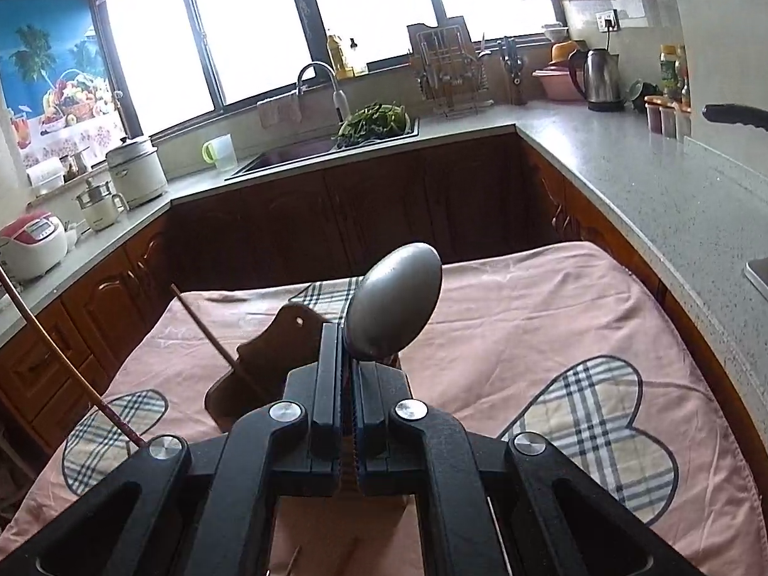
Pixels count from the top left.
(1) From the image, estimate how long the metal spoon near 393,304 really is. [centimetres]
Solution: 3.6 centimeters
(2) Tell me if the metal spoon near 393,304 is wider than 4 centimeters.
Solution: No
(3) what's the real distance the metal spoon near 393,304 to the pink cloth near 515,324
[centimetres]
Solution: 42.1 centimeters
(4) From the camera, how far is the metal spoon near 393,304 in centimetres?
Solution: 9.8 centimeters
